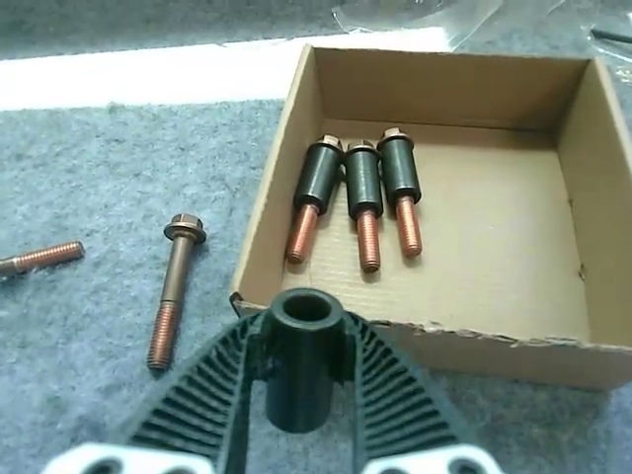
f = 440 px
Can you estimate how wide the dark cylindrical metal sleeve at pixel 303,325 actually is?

about 0.7 inches

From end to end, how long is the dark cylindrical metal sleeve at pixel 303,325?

about 1.6 inches

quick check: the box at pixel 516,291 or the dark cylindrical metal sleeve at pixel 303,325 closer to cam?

the dark cylindrical metal sleeve

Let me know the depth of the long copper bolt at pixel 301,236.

about 8.7 inches

